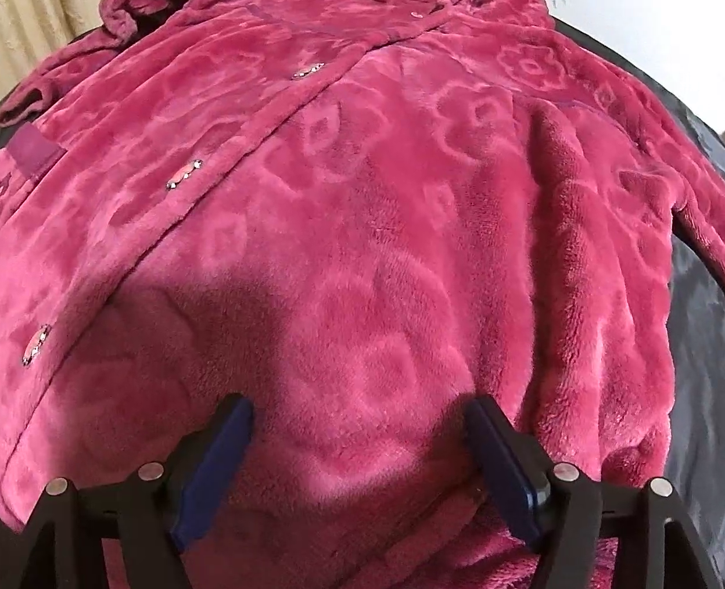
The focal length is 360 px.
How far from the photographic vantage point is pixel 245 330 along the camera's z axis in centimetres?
11.7

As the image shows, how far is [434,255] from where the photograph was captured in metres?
0.13

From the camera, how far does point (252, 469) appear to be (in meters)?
0.10

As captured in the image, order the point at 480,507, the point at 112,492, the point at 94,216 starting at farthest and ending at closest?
the point at 94,216 → the point at 480,507 → the point at 112,492

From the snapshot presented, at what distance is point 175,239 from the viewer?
0.438 feet

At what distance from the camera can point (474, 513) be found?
0.298 ft

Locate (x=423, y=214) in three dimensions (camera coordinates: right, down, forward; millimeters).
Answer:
(24, -31, 137)

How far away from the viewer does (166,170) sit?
0.15 meters

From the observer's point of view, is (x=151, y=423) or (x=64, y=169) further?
(x=64, y=169)

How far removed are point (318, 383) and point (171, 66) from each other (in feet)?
0.85

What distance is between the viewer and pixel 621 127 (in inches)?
7.45

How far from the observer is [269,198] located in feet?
0.46

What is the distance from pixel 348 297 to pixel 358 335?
1.4 cm

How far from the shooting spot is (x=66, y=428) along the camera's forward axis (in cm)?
9.7

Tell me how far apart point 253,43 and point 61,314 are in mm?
236

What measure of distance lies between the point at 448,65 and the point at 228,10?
25.3cm

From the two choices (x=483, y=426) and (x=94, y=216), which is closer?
(x=483, y=426)

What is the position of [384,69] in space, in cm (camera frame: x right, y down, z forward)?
(1.4, -13.8, 18.8)

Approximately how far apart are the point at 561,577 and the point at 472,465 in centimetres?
6.2

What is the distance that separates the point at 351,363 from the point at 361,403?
13mm

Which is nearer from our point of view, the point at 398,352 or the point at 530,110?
the point at 398,352

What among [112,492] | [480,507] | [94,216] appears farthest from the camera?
[94,216]

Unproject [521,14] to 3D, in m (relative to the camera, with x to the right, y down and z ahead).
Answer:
(0.166, -0.294, 0.260)
